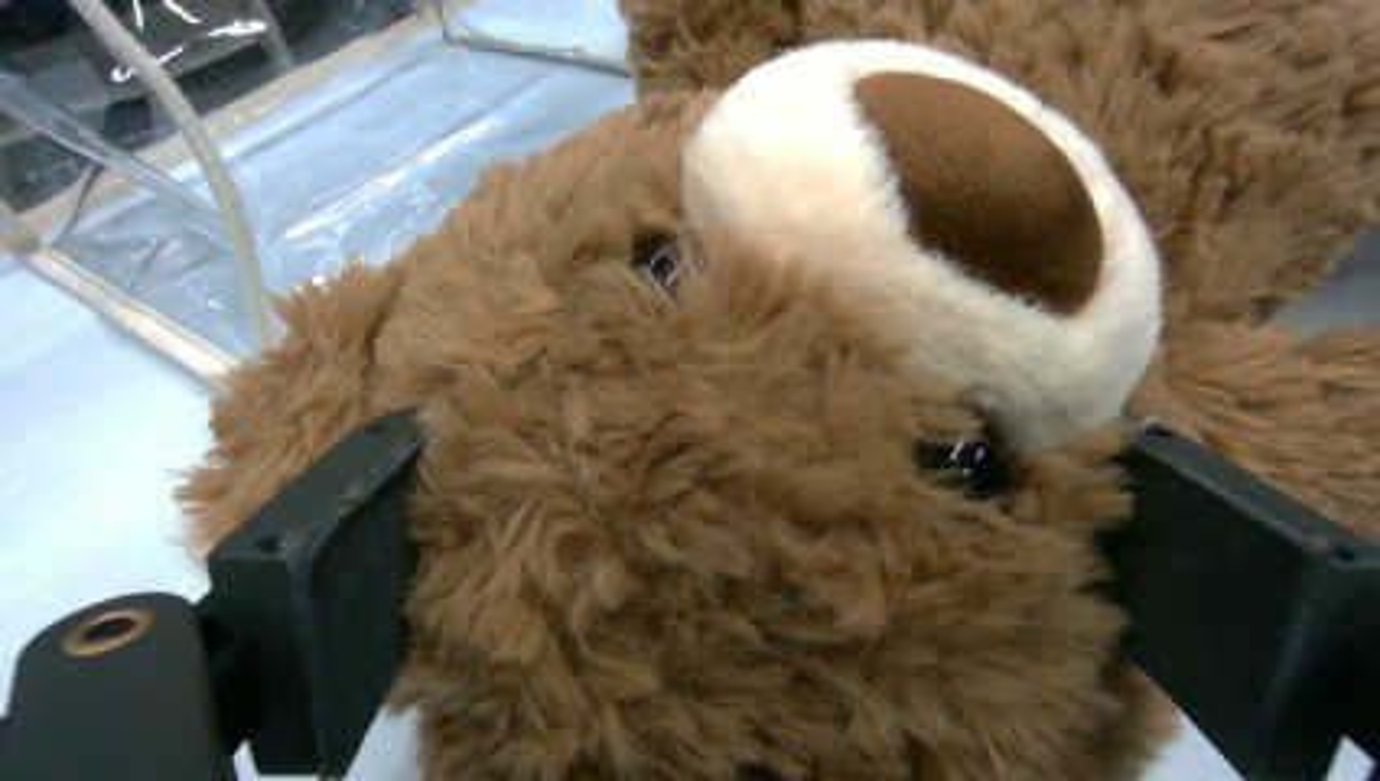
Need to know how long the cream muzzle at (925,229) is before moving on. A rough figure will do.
roughly 56 millimetres
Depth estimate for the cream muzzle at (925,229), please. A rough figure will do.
roughly 74 millimetres
